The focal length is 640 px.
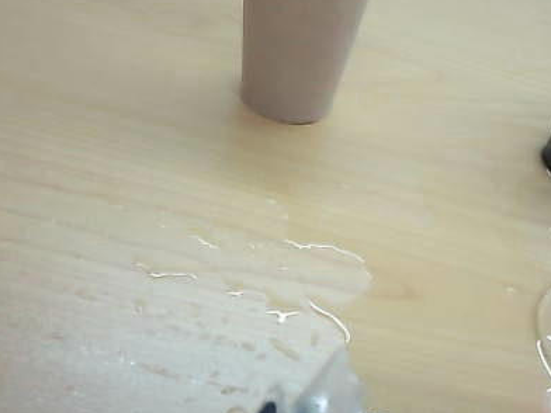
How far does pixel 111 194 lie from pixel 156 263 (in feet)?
0.147

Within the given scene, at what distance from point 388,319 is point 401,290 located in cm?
1.8

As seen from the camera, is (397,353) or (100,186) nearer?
(397,353)

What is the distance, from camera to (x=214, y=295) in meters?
0.258

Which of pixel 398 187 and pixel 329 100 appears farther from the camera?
pixel 329 100

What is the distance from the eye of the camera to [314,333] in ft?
0.821

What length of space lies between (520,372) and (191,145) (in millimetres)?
186

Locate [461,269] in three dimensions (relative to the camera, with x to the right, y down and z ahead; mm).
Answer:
(85, 29, 287)

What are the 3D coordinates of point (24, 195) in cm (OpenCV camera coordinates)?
(-10.5, -0.5, 28.4)

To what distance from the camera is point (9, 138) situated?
310mm

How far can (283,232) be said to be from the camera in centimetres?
28.8

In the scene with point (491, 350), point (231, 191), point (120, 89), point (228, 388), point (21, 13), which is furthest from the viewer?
point (21, 13)

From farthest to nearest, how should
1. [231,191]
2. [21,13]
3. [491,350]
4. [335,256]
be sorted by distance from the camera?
[21,13], [231,191], [335,256], [491,350]

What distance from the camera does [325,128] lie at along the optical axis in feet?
1.161

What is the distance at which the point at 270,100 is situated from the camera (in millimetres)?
344

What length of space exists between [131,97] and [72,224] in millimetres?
97

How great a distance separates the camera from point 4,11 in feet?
1.284

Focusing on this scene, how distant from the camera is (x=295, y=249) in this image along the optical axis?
28.2cm

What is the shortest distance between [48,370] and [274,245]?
0.101 metres

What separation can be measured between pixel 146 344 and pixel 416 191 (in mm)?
157

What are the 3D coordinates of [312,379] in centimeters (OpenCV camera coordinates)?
(1.4, 6.3, 23.6)

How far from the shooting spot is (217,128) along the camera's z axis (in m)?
0.339

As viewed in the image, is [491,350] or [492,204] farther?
[492,204]
